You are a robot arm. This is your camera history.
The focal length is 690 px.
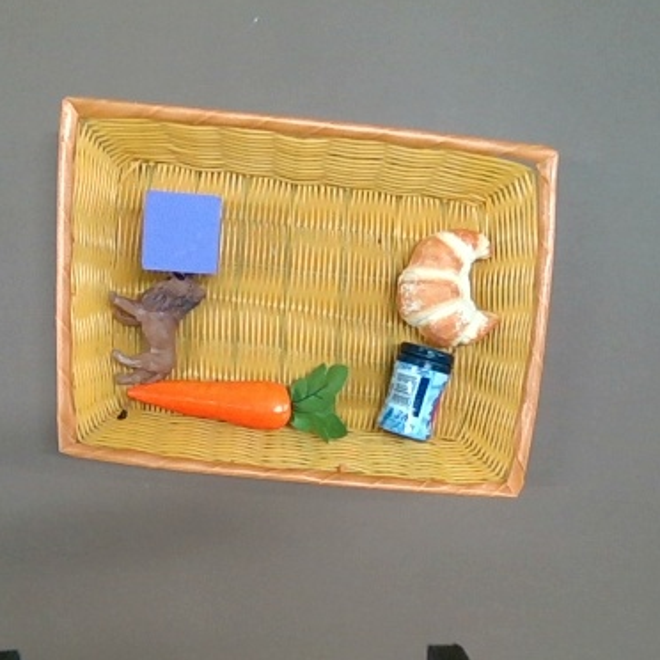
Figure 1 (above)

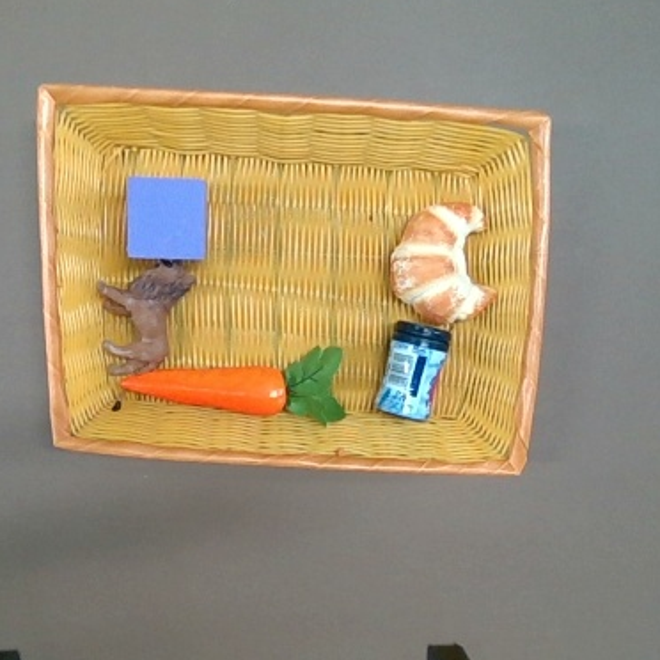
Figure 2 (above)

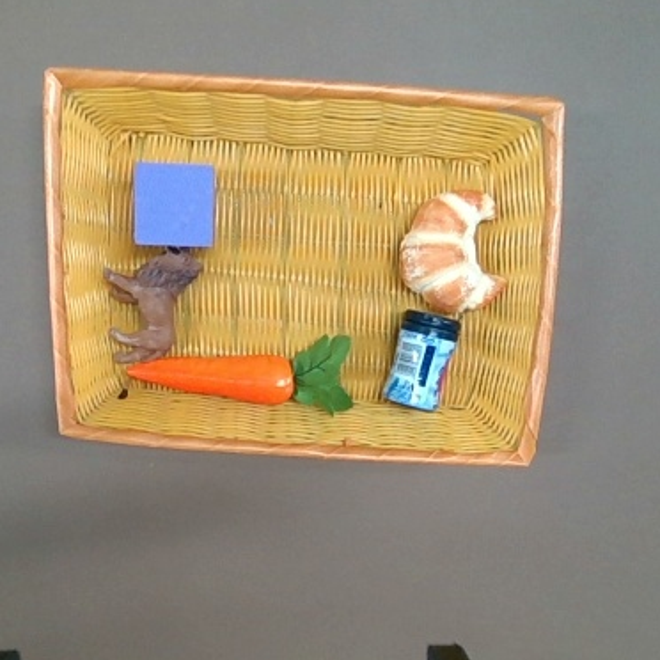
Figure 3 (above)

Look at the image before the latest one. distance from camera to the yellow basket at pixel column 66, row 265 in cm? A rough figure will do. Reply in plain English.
Around 54 cm.
